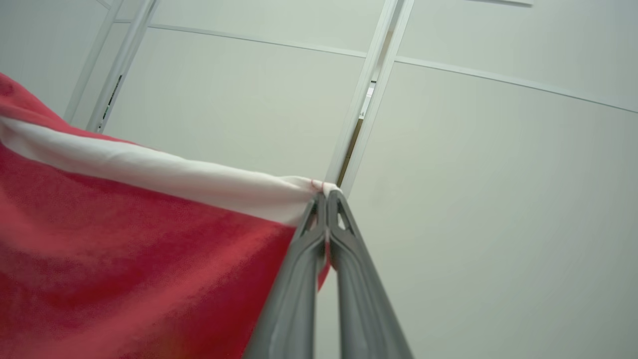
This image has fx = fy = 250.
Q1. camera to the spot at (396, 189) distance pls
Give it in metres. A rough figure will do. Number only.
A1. 0.66

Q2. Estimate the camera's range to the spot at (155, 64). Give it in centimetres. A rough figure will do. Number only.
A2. 88

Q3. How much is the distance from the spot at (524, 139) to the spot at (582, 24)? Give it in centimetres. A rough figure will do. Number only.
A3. 36

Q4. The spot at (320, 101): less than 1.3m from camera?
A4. yes

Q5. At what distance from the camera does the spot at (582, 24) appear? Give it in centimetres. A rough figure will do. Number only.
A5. 60

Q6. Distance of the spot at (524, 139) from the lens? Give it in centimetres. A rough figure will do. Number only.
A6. 61

